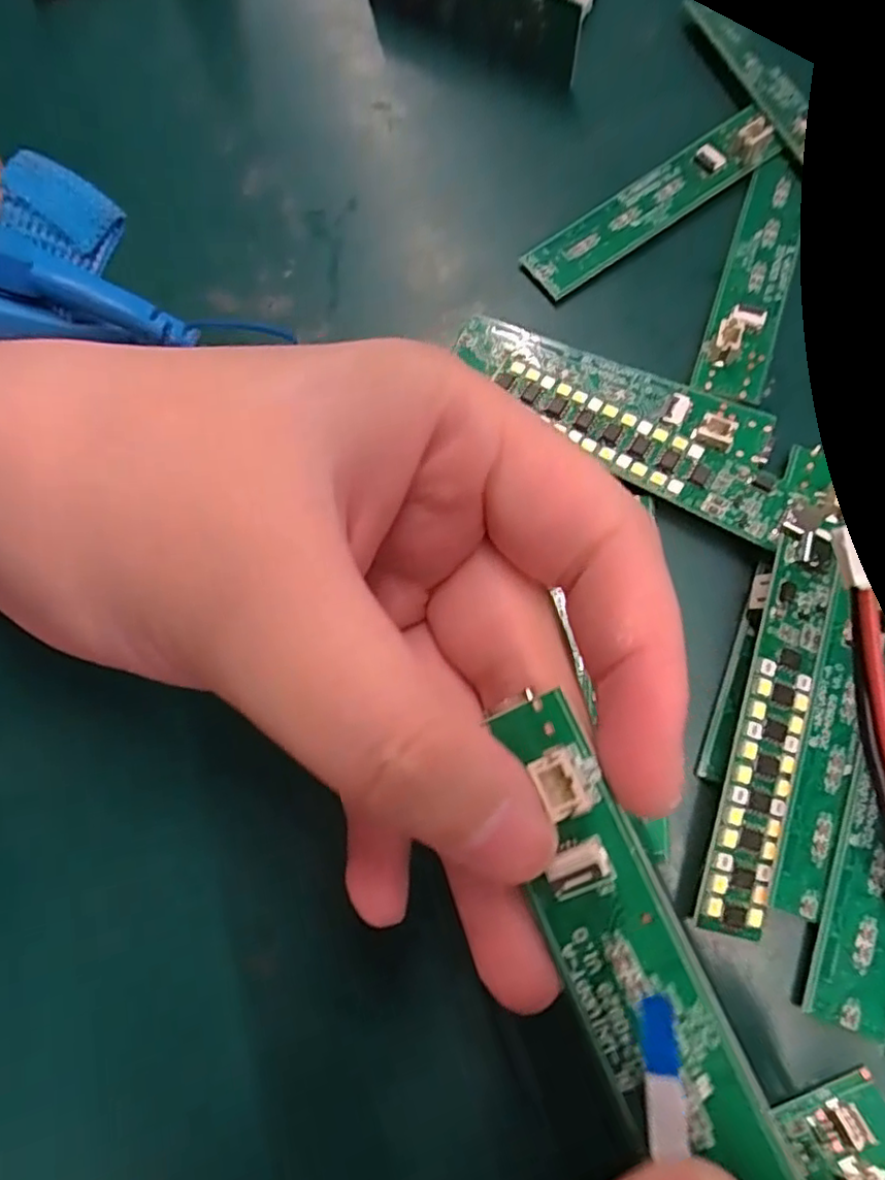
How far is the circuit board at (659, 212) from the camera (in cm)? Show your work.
Edge pixels: (534, 283), (770, 126)
Real span ≈ 8.0 cm
Span in pixels = √((770 - 534)² + (283 - 126)²) = 283 px
Focal length ≈ 660 px
Depth = focal length · real span / span in pixels = 660 · 8.0 / 283 = 18.7 cm
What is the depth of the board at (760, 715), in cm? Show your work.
Edge pixels: (816, 537), (727, 935)
Real span ≈ 8.5 cm
Span in pixels = √((816 - 727)² + (935 - 537)²) = 408 px
Depth = focal length · real span / span in pixels = 660 · 8.5 / 408 = 13.8 cm
